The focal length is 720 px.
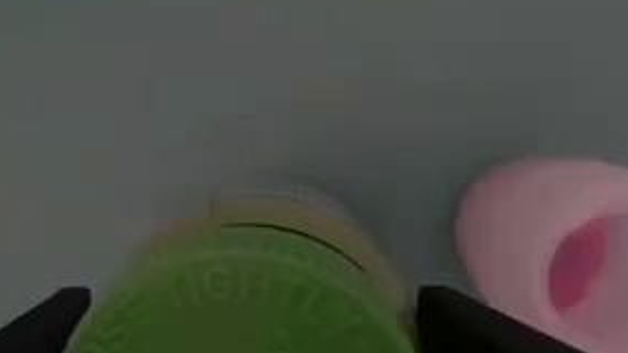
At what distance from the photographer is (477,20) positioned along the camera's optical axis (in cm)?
15.6

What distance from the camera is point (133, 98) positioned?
0.161 m

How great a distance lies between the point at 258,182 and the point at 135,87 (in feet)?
0.117

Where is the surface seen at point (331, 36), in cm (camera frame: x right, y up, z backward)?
(0.3, 3.0, -15.7)

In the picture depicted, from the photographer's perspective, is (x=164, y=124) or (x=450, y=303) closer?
(x=450, y=303)

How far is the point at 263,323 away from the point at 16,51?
0.382 feet

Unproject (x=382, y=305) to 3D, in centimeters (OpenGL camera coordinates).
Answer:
(0.7, -1.4, -7.9)

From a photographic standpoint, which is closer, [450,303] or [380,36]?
[450,303]

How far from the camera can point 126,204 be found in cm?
16.2

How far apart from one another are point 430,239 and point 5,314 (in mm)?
102

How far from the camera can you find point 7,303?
164 millimetres

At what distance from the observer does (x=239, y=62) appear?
15.9 cm

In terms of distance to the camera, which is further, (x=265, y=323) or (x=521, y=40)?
(x=521, y=40)

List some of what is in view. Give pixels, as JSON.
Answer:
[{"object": "small white vial", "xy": [602, 263]}]

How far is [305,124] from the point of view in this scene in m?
0.159

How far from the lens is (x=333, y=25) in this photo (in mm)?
157

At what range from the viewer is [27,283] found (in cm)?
16.4

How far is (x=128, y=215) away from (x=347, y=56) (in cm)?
6.1
